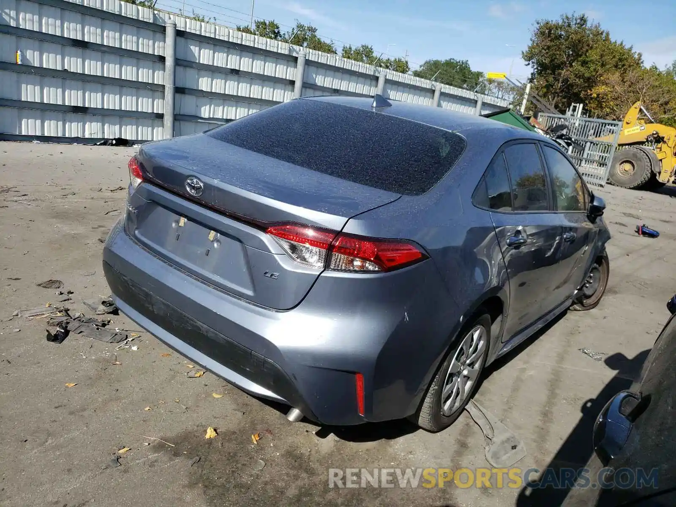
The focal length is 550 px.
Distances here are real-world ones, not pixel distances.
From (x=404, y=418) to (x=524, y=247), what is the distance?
124 cm

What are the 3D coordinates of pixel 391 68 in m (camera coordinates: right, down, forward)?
(3.94, -13.77, 41.06)

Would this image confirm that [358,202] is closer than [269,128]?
Yes

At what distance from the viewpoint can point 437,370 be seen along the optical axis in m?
2.72

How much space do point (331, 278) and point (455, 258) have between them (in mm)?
690

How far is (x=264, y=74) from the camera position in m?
13.5

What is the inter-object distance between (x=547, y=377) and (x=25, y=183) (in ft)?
20.8

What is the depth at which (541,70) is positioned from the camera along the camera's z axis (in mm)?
35406

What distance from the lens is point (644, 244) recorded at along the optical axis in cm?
959

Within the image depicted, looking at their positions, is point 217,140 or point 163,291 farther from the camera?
point 217,140

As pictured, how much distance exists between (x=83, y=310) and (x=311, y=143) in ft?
6.95

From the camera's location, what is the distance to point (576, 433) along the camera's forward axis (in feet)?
11.2

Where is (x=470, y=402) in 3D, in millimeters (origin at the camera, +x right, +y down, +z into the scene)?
(827, 932, 3459)

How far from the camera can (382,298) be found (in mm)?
2301

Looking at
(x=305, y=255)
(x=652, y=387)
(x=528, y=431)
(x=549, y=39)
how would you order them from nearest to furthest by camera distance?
(x=652, y=387), (x=305, y=255), (x=528, y=431), (x=549, y=39)

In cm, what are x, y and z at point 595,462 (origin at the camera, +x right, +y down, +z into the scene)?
(76, 62, 164)

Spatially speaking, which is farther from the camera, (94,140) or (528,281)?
(94,140)

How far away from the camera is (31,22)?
9375 mm

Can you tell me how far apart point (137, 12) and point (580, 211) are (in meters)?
9.56

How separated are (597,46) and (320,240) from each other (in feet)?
119

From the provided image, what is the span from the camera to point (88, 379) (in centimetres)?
312

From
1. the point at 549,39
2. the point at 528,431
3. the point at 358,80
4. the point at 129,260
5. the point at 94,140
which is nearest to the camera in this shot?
the point at 129,260

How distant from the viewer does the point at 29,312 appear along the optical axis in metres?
3.74
